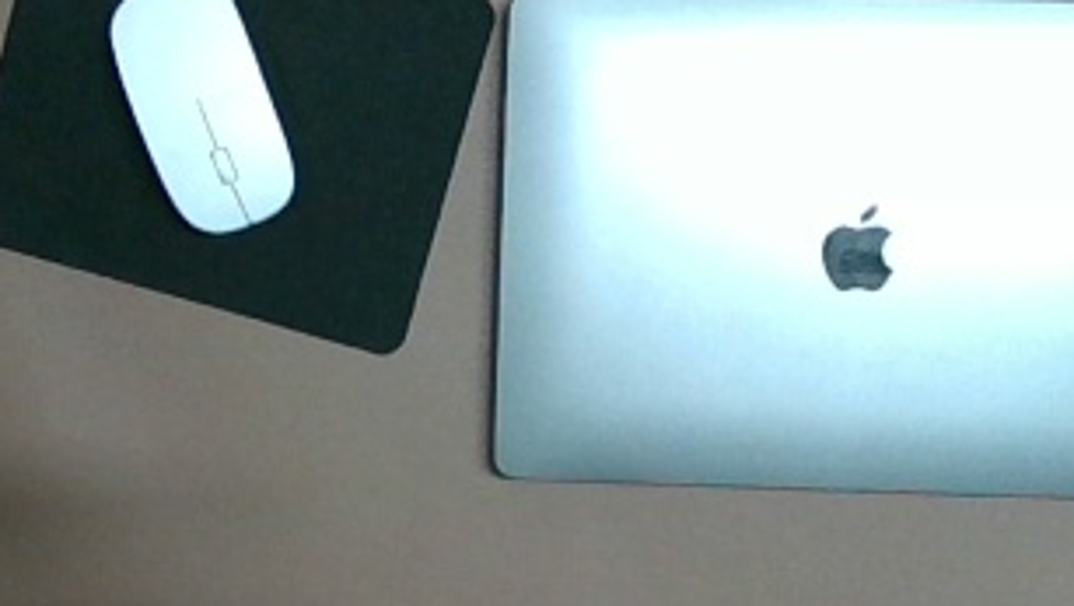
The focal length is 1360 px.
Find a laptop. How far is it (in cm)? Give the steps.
Position in the image: (827, 239)
Endpoints: (855, 490), (868, 3)
Size in pixels = √((868 - 855)² + (490 - 3)²) = 487 px
True size ≈ 20.9 cm
Depth = focal length × true size / size in pixels = 1360 × 20.9 / 487 = 58.4 cm
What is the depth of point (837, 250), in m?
0.58
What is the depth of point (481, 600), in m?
0.62
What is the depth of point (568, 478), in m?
0.60
